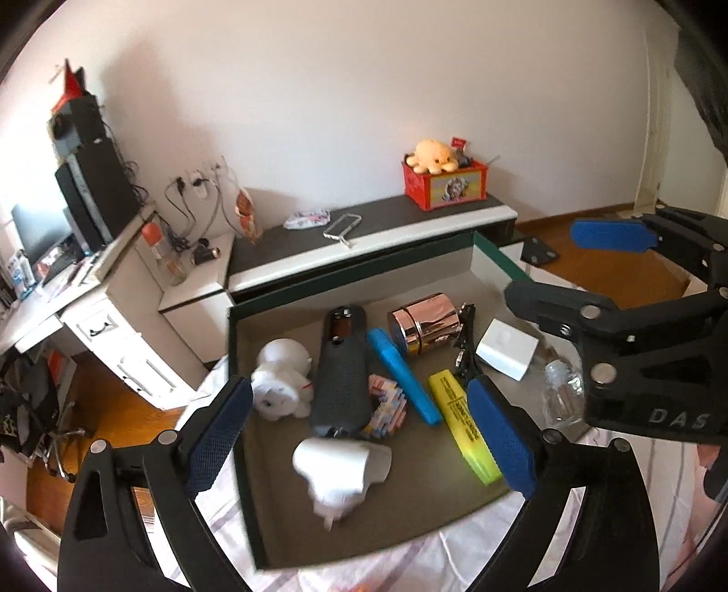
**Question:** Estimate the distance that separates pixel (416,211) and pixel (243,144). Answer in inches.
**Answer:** Measured point to point, pixel (416,211) and pixel (243,144) are 29.2 inches apart.

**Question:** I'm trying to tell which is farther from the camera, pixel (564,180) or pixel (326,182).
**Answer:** Comparing how far pixel (564,180) and pixel (326,182) are from the camera, the farther is pixel (564,180).

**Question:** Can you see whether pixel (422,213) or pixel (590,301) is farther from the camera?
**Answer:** Of pixel (422,213) and pixel (590,301), the one farther from the camera is pixel (422,213).

